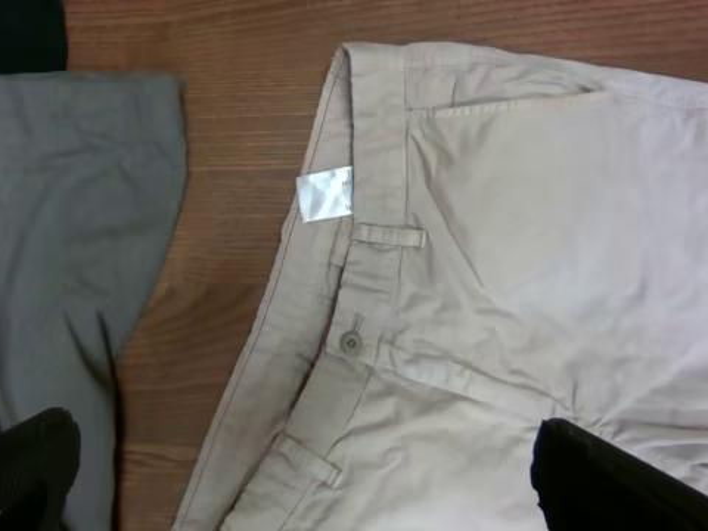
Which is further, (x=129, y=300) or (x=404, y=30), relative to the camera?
(x=404, y=30)

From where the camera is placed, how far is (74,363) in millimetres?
322

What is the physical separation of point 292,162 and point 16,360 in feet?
0.81

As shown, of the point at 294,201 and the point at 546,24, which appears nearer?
the point at 294,201

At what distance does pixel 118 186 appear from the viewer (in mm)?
345

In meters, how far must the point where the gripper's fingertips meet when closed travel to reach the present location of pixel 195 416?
0.30

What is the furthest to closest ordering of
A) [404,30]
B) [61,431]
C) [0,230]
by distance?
[404,30]
[0,230]
[61,431]

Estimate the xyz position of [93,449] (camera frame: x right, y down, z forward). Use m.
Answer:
(-0.186, 0.131, 0.324)

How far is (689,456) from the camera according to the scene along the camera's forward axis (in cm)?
34.7

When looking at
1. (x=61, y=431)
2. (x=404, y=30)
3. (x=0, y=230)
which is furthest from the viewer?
(x=404, y=30)

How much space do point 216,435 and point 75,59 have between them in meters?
0.32

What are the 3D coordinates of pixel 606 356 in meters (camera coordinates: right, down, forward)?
(0.173, 0.063, 0.346)

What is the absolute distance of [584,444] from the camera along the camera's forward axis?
8.4 centimetres

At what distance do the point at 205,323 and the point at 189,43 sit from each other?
0.22 m

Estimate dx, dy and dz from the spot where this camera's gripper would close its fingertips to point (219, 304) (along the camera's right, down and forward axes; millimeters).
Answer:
(-96, -4, 270)

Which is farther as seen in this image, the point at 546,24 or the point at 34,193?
the point at 546,24

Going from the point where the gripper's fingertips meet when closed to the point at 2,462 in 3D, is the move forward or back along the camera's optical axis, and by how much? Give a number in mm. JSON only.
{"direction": "back", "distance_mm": 27}

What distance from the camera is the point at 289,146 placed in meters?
0.37

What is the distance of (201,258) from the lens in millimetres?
365

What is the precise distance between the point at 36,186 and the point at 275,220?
0.593ft

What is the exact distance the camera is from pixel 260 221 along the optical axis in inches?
14.53

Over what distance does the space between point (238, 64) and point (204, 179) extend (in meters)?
0.10

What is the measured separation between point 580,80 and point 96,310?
385 millimetres

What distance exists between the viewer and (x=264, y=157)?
371mm

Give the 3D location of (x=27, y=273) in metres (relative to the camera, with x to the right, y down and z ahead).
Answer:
(-0.238, 0.006, 0.326)

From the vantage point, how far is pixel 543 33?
1.270ft

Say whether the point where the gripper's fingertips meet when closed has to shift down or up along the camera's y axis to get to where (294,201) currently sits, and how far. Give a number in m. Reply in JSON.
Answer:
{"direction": "up", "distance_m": 0.083}
